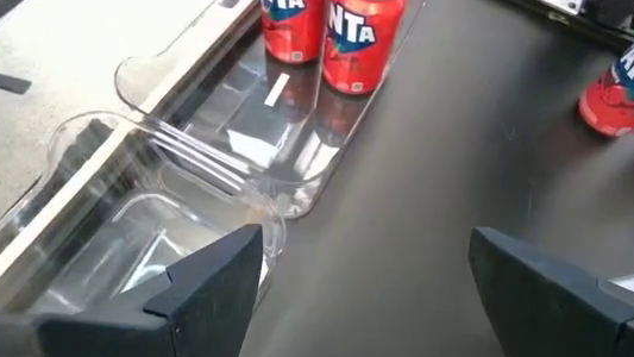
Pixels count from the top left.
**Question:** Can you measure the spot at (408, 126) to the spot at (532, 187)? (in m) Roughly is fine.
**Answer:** Straight line: 0.14 m.

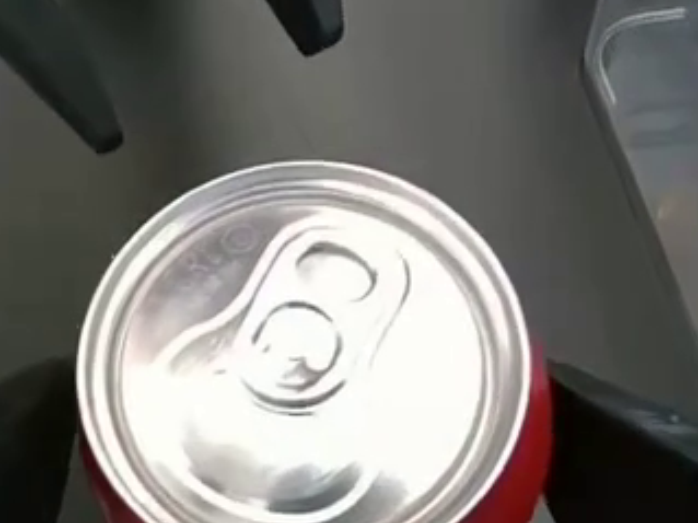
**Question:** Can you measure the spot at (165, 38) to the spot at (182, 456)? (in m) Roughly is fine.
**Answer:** Straight line: 0.24 m.

